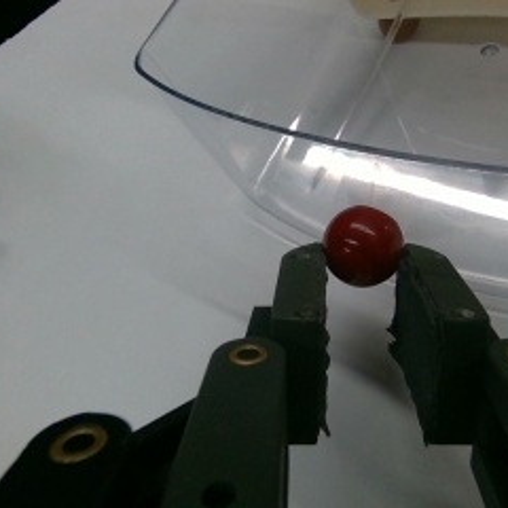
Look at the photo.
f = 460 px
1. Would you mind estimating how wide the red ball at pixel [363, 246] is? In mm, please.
Probably around 16 millimetres.
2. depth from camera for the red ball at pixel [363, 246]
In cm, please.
The red ball at pixel [363, 246] sits about 9.1 centimetres away.
